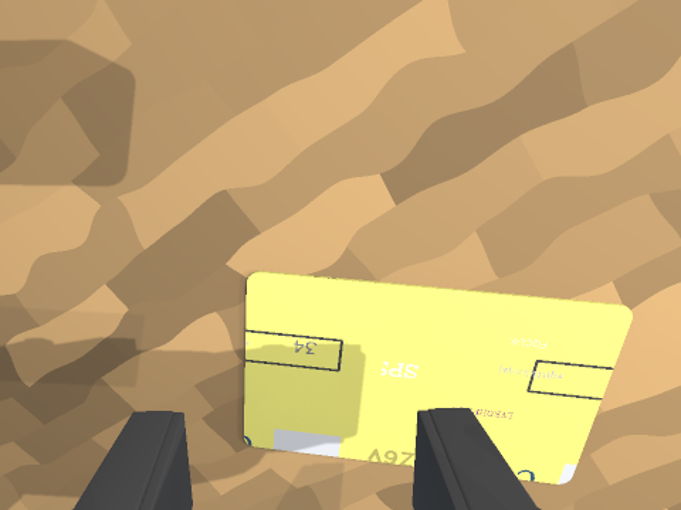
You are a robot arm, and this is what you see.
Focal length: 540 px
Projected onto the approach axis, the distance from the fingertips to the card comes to 0.032 metres.
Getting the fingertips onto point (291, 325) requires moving 0.002 metres left, 0.011 metres up and 0.034 metres forward.
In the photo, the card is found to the right of the gripper.
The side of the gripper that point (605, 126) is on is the right.
